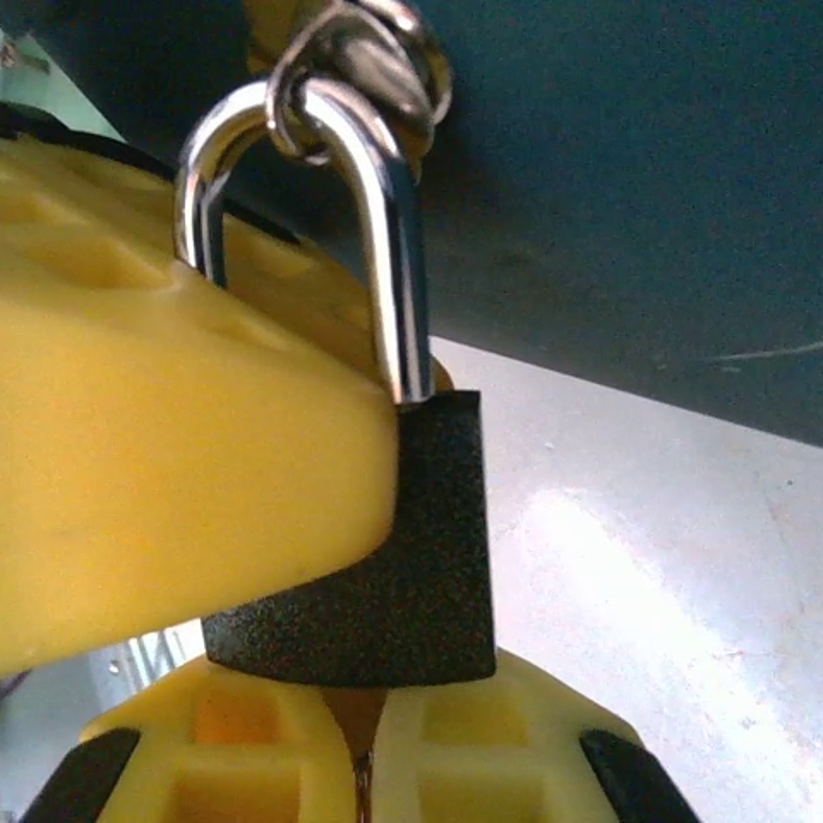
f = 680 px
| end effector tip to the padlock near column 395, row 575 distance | 1.4 inches. |
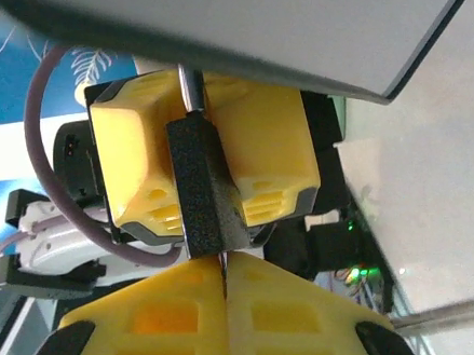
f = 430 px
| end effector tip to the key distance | 0.6 inches. |
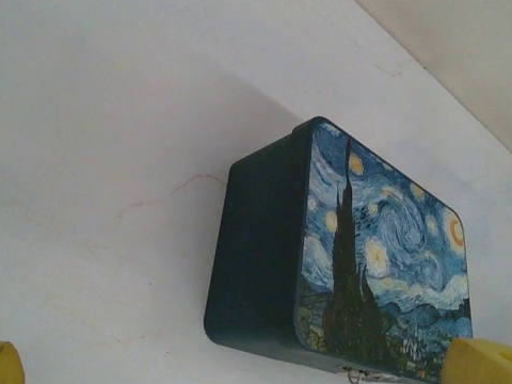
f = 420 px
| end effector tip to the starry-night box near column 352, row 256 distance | 5.8 inches. |
